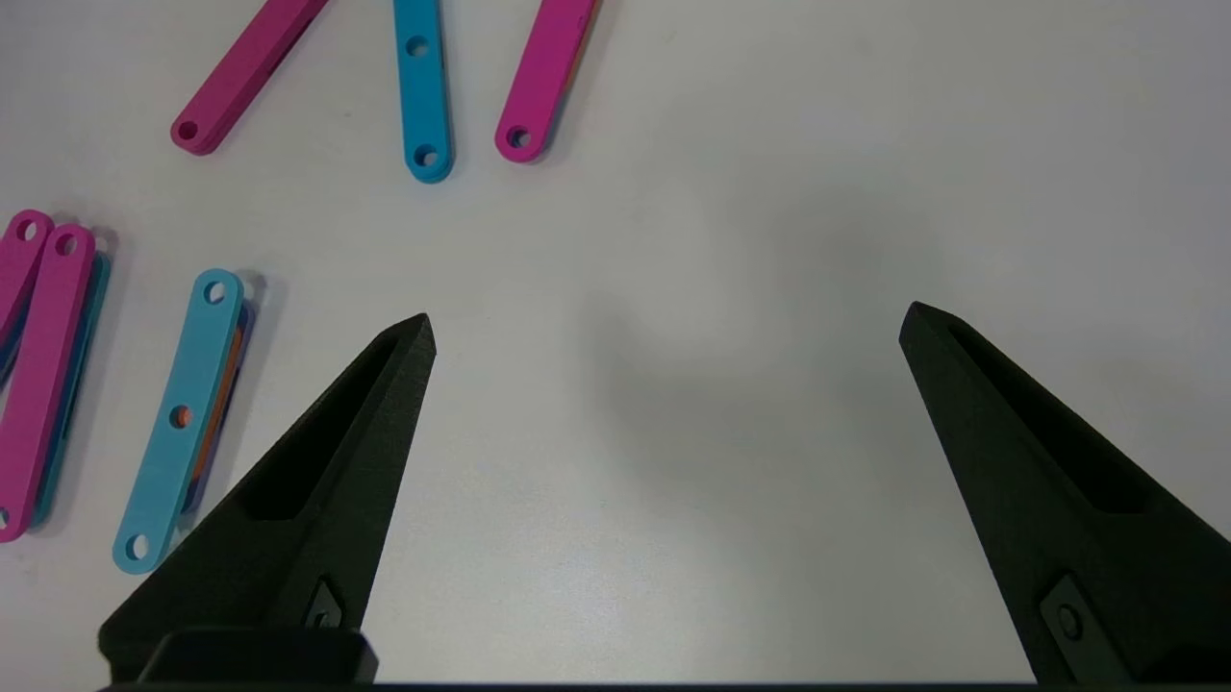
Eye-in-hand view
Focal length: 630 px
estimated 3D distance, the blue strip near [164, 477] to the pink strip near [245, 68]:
17.2 cm
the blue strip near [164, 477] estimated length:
11.7 cm
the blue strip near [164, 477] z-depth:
23.6 cm
